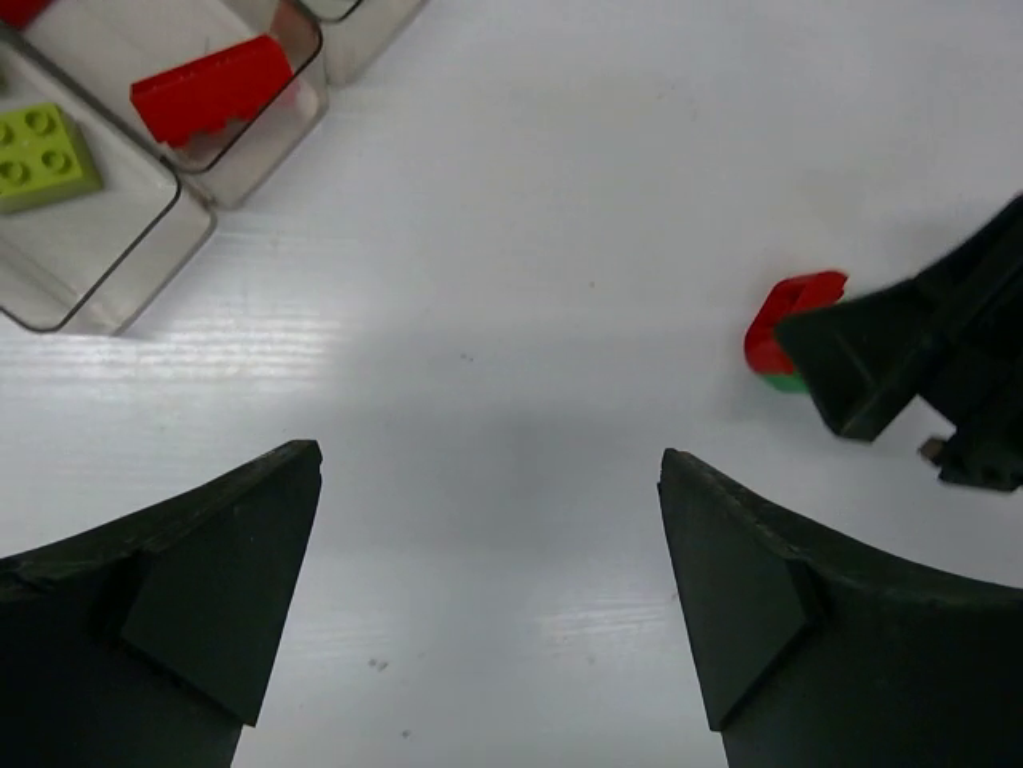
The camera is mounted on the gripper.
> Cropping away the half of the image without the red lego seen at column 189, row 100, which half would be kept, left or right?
left
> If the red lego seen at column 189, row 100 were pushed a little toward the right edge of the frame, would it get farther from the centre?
no
